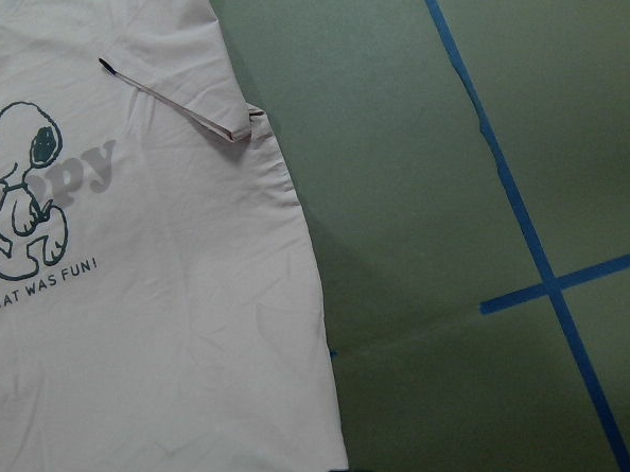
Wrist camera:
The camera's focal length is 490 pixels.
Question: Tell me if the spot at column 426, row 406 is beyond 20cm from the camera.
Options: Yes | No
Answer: Yes

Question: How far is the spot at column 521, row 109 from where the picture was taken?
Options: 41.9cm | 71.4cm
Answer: 41.9cm

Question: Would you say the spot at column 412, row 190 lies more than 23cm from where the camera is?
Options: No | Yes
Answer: Yes

